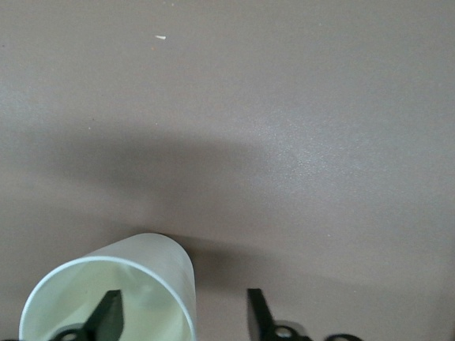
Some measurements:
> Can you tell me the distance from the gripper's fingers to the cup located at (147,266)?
The cup located at (147,266) sits 5.1 cm from the gripper's fingertips.
